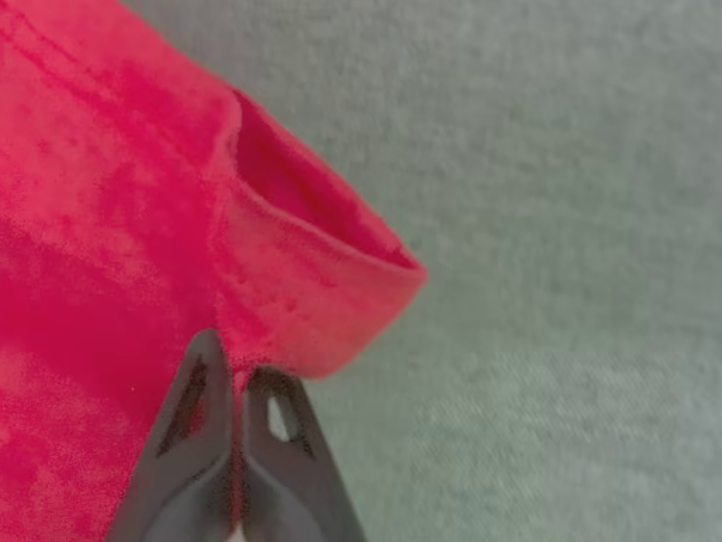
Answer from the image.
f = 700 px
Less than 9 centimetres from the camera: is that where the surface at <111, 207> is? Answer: Nope
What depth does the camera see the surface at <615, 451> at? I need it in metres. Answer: 0.155
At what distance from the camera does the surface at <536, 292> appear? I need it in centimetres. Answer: 14.8
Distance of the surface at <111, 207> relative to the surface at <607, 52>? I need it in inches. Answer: 3.9
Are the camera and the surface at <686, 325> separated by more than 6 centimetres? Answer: Yep
